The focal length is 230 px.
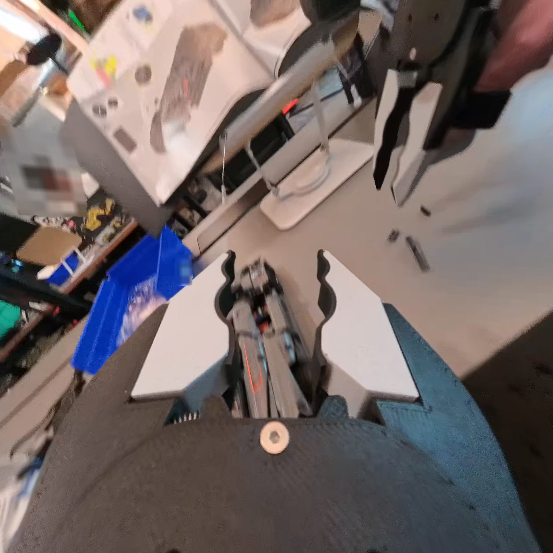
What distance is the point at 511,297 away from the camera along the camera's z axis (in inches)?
7.78

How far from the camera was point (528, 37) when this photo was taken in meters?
0.14

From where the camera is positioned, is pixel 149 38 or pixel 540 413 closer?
pixel 540 413

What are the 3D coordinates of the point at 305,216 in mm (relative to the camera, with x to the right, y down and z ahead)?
(53, -111, 429)

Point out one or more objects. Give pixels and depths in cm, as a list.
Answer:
- grey lego car (263, 335): 25.9 cm
- tabletop (369, 253): 30.4 cm
- blue bin (125, 302): 58.4 cm
- dark perforated mat (514, 404): 15.0 cm

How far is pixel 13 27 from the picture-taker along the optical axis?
305.1cm

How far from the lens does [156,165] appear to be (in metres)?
0.37

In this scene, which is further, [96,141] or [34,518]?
[96,141]

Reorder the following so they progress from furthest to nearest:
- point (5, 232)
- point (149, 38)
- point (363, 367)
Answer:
point (5, 232), point (149, 38), point (363, 367)

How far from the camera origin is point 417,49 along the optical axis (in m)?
0.16

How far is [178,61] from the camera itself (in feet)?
1.13

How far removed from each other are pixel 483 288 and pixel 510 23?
188mm

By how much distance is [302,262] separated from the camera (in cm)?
36.7

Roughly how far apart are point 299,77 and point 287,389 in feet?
1.32

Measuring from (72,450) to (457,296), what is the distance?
0.905ft

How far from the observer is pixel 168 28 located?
1.143 ft

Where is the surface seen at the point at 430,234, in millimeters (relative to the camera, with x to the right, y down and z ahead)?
(180, -49, 271)

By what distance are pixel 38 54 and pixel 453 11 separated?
11.713 ft
